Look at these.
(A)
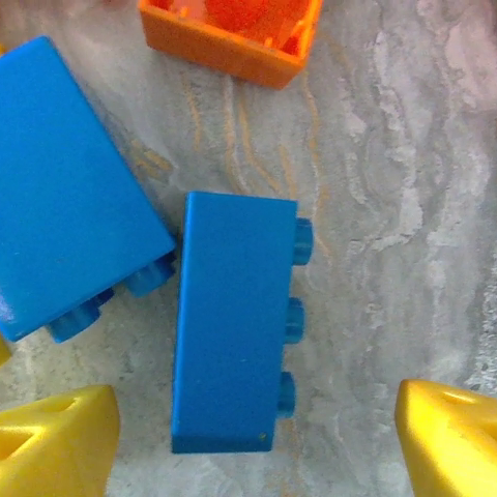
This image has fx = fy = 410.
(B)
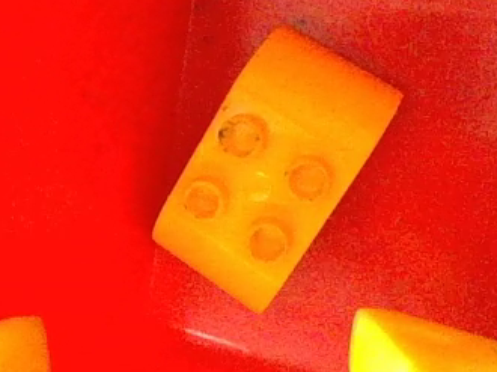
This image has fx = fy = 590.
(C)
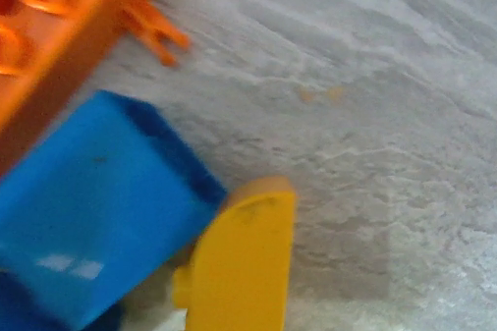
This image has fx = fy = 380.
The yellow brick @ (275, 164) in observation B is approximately 0.03m in width.
